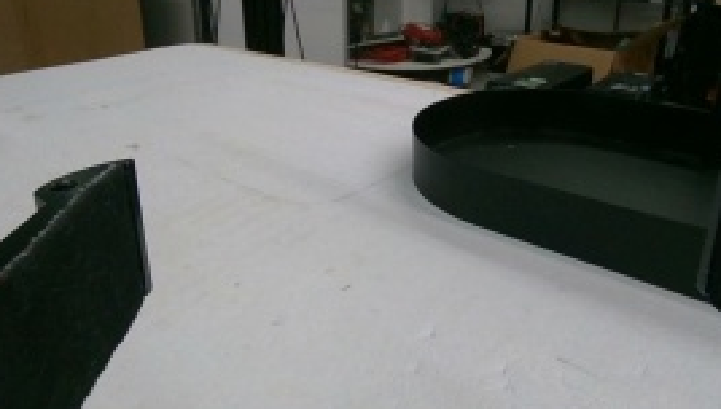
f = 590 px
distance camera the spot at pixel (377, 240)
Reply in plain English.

The distance from the camera to the spot at pixel (377, 240) comes out to 27.1 cm.

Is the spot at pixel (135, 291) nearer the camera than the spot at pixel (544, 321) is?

yep

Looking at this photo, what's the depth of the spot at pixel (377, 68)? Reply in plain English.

The distance from the camera to the spot at pixel (377, 68) is 295.4 cm.

